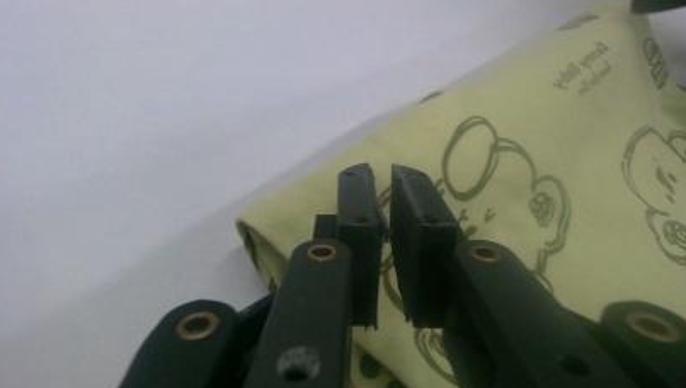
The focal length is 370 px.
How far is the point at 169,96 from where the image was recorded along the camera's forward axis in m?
0.170

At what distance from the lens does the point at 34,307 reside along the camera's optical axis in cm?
11.8

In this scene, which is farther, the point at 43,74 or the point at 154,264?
the point at 43,74

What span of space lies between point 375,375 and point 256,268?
0.057 metres

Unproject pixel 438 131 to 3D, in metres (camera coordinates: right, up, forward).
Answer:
(0.031, 0.021, 0.122)

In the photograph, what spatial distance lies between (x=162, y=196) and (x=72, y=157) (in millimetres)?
40

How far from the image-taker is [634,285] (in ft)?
0.451

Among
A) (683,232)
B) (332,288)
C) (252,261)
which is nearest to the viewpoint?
(332,288)

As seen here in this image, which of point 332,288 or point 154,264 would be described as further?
point 154,264

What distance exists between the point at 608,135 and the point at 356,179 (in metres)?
0.150

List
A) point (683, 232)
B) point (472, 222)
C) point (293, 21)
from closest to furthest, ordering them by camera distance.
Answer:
point (472, 222) < point (683, 232) < point (293, 21)

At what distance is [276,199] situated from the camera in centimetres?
10.4

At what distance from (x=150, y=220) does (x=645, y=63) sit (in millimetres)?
261

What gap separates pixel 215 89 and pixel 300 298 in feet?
0.475

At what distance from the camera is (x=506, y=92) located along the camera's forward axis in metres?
0.153

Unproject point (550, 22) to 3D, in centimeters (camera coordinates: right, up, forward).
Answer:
(15.0, 12.4, 26.5)

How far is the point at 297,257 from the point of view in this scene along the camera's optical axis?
7.0cm

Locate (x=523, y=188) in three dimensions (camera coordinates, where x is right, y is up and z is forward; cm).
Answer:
(6.3, 0.2, 12.8)

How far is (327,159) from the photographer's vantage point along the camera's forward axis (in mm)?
167

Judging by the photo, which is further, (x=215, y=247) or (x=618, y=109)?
(x=618, y=109)

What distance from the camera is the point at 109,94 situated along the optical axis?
165 mm

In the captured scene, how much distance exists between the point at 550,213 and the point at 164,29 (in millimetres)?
201

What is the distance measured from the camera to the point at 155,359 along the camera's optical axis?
5.2 cm
